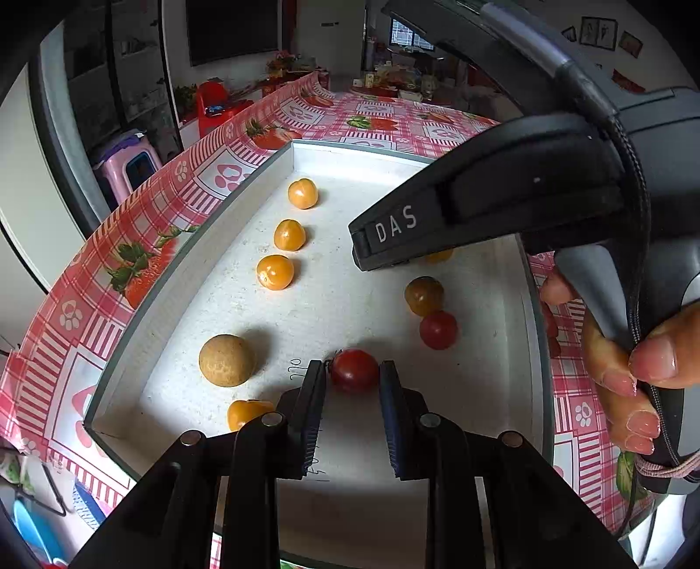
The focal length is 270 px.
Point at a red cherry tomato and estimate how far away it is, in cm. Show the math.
Position in the image: (355, 370)
Endpoints: (354, 348), (354, 393)
Span in pixels = 393 − 348 = 45 px
True span ≈ 2.0 cm
Depth = focal length × true span / span in pixels = 270 × 2.0 / 45 = 12.0 cm
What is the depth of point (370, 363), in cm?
11.7
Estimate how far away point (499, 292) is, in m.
0.172
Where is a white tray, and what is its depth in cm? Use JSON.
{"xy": [131, 324], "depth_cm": 10.6}
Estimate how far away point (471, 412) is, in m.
0.122
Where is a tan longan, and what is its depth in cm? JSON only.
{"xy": [226, 360], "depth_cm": 10.9}
